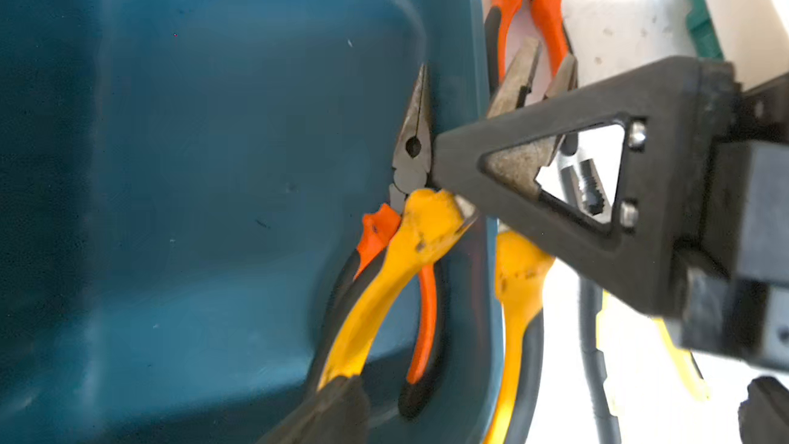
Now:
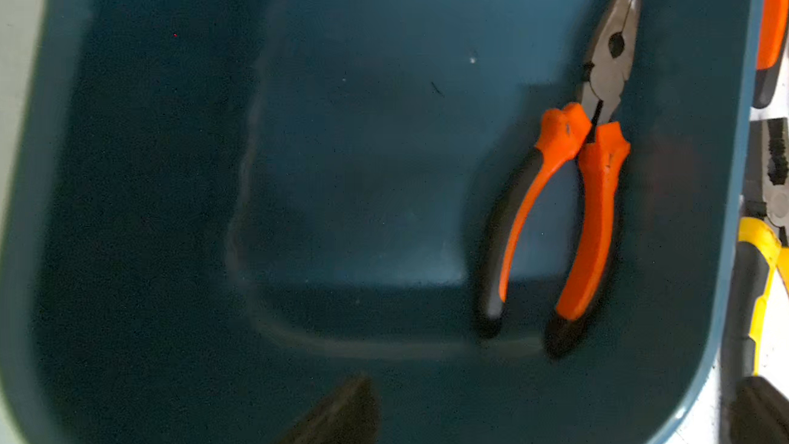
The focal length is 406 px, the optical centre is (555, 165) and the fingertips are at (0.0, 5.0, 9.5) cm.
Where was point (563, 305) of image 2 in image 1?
[411, 373]
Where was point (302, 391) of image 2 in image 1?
out of view
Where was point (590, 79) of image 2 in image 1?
[394, 180]
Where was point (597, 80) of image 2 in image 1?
[401, 179]
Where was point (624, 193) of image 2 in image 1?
[447, 266]
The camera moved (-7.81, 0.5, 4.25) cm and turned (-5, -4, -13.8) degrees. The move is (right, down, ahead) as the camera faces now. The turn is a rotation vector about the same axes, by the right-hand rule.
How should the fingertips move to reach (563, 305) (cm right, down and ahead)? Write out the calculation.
Same point in image 1: (411, 373)
Lens distortion: small
Without the rotation = (411, 373) rotated by (5, 4, 13.8) degrees = (408, 292)
Shift in x = 408 - 563 = -155 px
Pixels from centre = 408 - 555 = -147 px
Depth = (focal length × move right - pixels from centre × move ahead) / shift = (406 × (-7.81) - (-147) × 4.25) / (-155) = (-3170.86 - (-624.75)) / (-155) = -2546.11 / (-155) = 16.4 cm
Right of the camera ≈ 0.3 cm
Down from the camera ≈ 5.3 cm
Offset = (right, down, depth) - fingertips = (0.3, 5.3, 16.4) - (0.0, 5.0, 9.5) = (0.3, 0.3, 6.9) cm
Would the fingertips close on that exact spot? no
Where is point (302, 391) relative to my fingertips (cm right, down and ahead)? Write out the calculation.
Same point in image 1: out of view, so can't triangulate
Estimated depth ≈ 12.3 cm
Right of the camera ≈ -7.7 cm
Down from the camera ≈ 6.4 cm
Offset = (right, down, depth) - fingertips = (-7.7, 6.4, 12.3) - (0.0, 5.0, 9.5) = (-7.7, 1.4, 2.8) cm
Would the fingertips close on that exact spot? no
